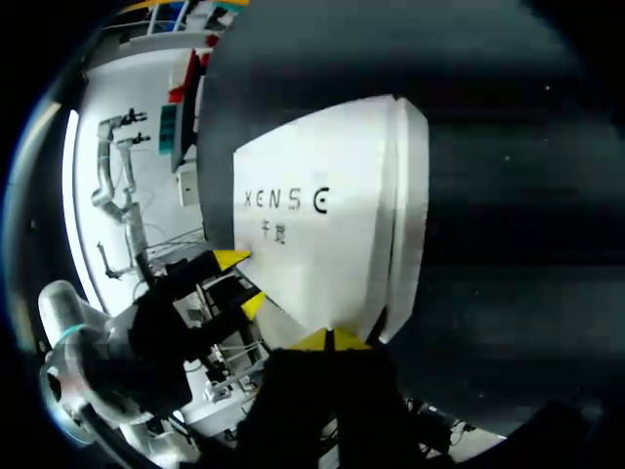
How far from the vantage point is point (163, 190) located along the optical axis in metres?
2.03

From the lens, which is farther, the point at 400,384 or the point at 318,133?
the point at 400,384

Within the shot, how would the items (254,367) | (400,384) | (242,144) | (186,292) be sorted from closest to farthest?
(186,292) < (400,384) < (242,144) < (254,367)

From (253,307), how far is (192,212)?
298.5cm

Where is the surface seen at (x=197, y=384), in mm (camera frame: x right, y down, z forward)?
(-2435, 2518, 2672)

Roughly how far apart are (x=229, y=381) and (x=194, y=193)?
2.83m

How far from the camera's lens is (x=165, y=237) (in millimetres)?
2220

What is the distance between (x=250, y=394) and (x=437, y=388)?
16.391 ft

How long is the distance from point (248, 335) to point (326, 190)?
4.27 metres

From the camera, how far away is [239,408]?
11.055ft

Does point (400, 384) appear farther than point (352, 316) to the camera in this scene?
Yes

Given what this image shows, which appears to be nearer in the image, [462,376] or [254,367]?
[462,376]

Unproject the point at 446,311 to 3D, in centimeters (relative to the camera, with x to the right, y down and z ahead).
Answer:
(8.6, 4.3, 12.3)

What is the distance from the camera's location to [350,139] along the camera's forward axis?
0.331 feet

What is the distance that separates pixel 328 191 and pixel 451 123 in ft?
0.29

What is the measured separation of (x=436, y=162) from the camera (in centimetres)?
10.5

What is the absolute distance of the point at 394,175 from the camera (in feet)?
0.30

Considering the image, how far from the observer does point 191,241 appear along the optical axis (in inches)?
69.45

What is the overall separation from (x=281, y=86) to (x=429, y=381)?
34.8 centimetres

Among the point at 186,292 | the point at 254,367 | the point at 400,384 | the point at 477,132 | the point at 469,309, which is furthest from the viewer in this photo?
the point at 254,367

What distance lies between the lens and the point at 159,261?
1260 mm

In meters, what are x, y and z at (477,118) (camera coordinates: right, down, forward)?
(0.087, -0.077, 0.075)

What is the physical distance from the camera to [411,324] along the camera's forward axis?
0.484 feet
